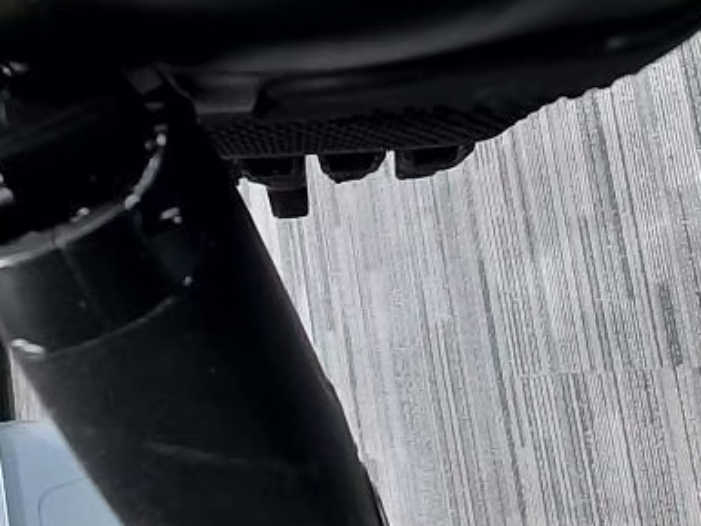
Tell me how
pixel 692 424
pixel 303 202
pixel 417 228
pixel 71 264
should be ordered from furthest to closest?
pixel 417 228, pixel 692 424, pixel 303 202, pixel 71 264

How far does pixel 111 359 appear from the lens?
5.5 cm

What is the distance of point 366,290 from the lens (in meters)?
0.842

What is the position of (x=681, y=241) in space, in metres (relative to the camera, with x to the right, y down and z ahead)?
(0.312, -0.019, 0.569)

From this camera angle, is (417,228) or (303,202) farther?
(417,228)

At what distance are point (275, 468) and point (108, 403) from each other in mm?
22

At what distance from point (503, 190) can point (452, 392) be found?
0.267 m

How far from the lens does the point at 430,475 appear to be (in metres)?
0.764

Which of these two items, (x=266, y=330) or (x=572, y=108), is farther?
(x=572, y=108)

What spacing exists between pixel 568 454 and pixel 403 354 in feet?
0.805

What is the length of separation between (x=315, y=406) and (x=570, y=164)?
2.054 ft

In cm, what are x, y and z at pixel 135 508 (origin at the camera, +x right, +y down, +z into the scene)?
(-2.6, 3.0, 6.3)

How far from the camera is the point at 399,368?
31.54 inches

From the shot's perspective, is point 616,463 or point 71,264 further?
point 616,463

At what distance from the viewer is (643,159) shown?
0.590 meters

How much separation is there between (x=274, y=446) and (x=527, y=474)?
682 millimetres

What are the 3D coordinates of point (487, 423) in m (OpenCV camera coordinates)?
(0.168, 0.202, 0.705)

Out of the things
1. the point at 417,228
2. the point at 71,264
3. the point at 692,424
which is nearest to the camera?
the point at 71,264

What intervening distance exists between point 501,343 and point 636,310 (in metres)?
0.152

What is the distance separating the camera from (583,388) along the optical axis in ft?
2.056

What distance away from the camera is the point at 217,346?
0.059 meters

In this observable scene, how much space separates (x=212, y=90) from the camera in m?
0.058

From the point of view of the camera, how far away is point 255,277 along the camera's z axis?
2.51 inches
